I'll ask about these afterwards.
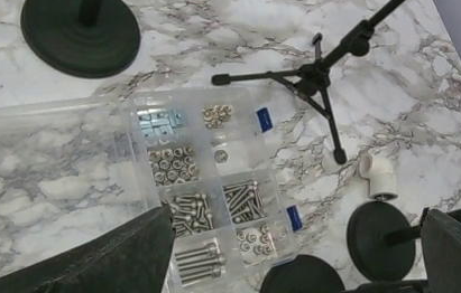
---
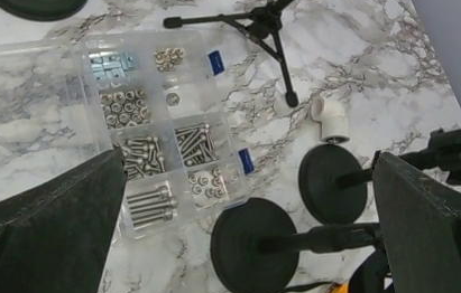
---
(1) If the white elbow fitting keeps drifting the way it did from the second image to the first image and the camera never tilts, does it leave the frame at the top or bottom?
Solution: bottom
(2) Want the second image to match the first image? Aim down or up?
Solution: up
